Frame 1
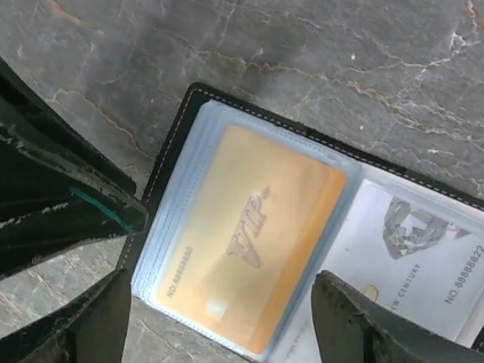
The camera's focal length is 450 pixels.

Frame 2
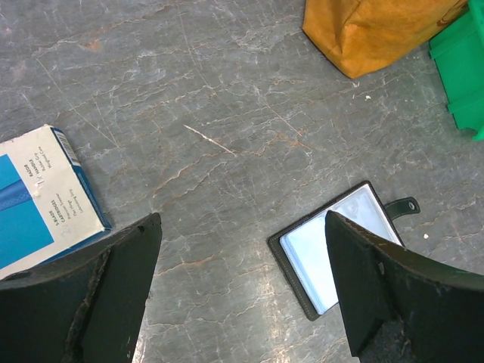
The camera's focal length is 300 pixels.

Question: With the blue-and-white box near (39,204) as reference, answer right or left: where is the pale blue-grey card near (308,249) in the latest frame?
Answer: right

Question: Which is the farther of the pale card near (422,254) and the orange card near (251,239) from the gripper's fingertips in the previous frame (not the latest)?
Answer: pale card

